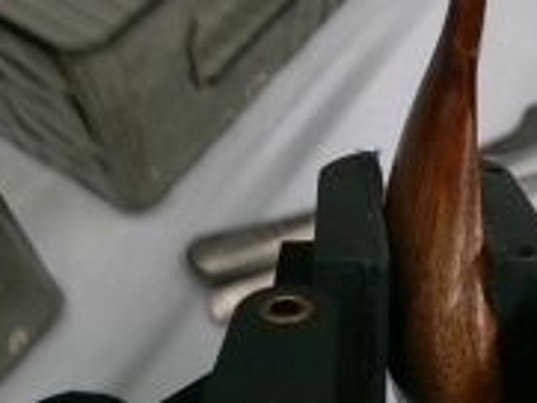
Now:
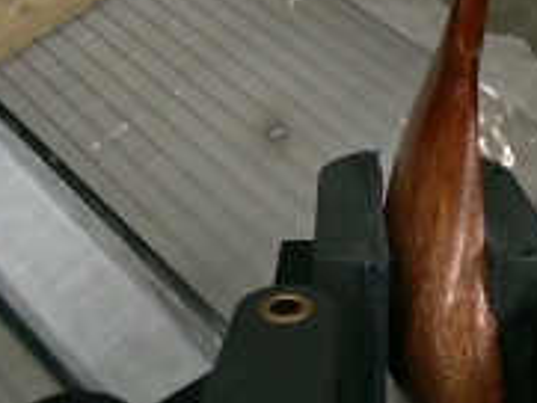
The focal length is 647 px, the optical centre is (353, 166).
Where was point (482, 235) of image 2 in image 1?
on the gripper
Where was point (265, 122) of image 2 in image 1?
out of view
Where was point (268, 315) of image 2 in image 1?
on the gripper
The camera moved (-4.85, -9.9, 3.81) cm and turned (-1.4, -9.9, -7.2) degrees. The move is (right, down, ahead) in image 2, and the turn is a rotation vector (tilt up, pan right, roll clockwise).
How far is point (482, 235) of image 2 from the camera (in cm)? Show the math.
Same point in image 1: it moves with the camera, so can't triangulate
Estimated depth ~ 8.2 cm
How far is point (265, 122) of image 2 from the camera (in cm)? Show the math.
Same point in image 1: out of view, so can't triangulate
Estimated depth ~ 25.6 cm
